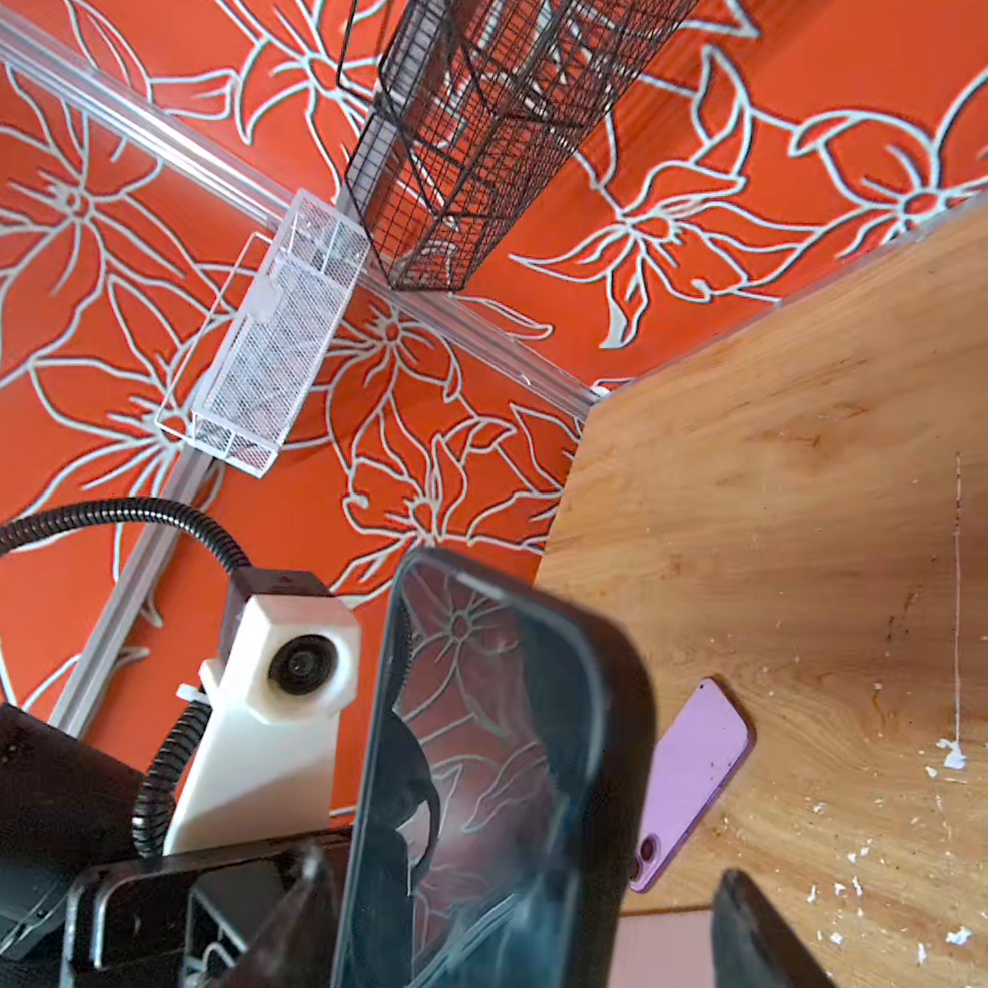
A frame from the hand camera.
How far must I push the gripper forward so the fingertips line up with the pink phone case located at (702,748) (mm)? 303 millimeters along the approach axis.
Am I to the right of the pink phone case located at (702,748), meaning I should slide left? No
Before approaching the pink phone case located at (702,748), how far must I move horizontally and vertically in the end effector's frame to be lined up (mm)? The gripper should go 133 millimeters right and 268 millimeters down.
